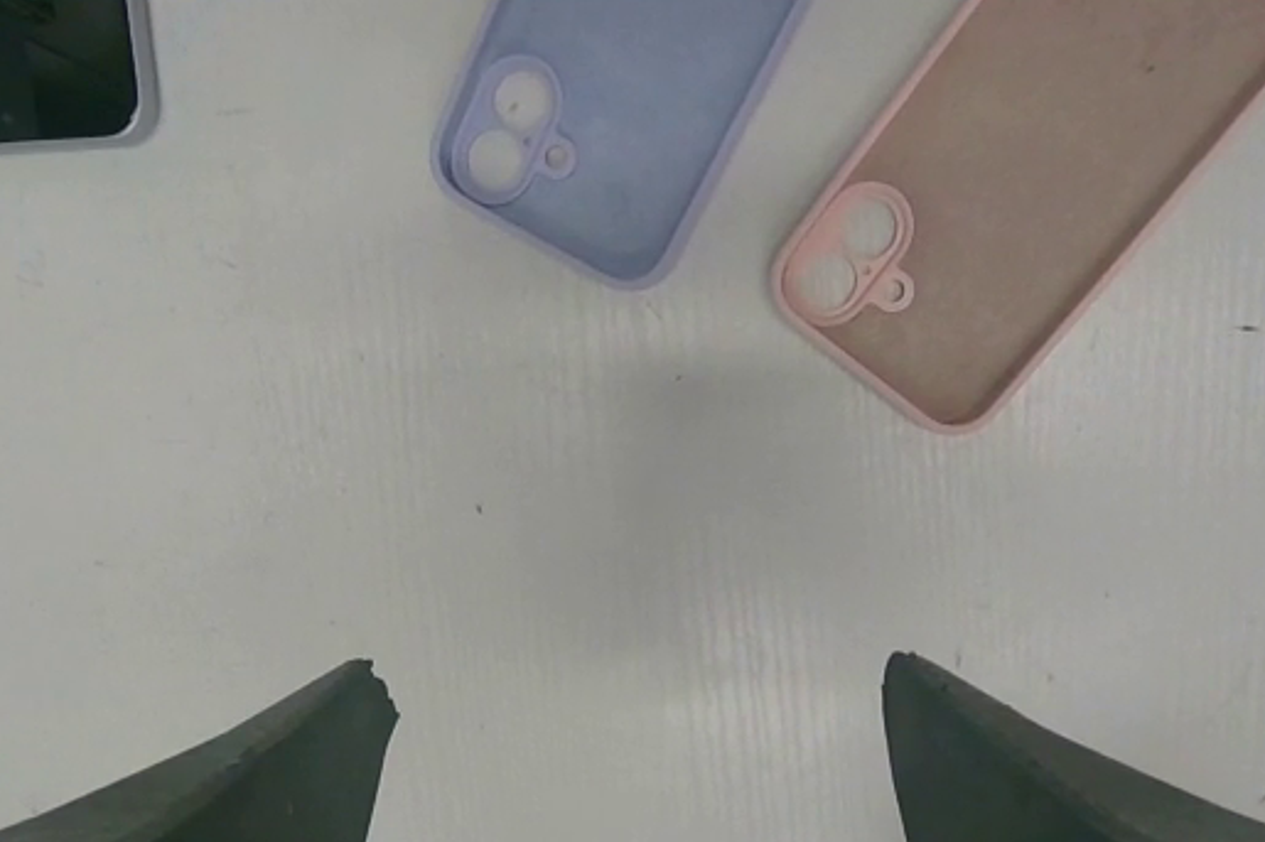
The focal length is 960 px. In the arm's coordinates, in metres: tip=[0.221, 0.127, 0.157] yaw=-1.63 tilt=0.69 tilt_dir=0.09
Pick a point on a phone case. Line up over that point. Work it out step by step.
Phone case: at (1062, 111)
Going straight down, the gripper lands at: (696, 528)
Offset right in the image: about 0.096 m
Offset up in the image: about 0.115 m
Image right, in the arm's axes = (cos(yaw), sin(yaw)) = (cos(-1.63), sin(-1.63)) = (-0.059, -0.998)
Image up, in the arm's axes = (-sin(yaw), cos(yaw)) = (0.998, -0.059)
Move = offset right * image right + offset up * image up = 0.096 * (-0.059, -0.998) + 0.115 * (0.998, -0.059) = (0.109, -0.103) m
New position = tip + move = (0.221, 0.127) + (0.109, -0.103) = (0.330, 0.024) m
Distance to move = sqrt(0.109^2 + (-0.103)^2) = 0.150 m
Lined up to begin with (within 0.02 m)? 0.150 >= 0.02, so no
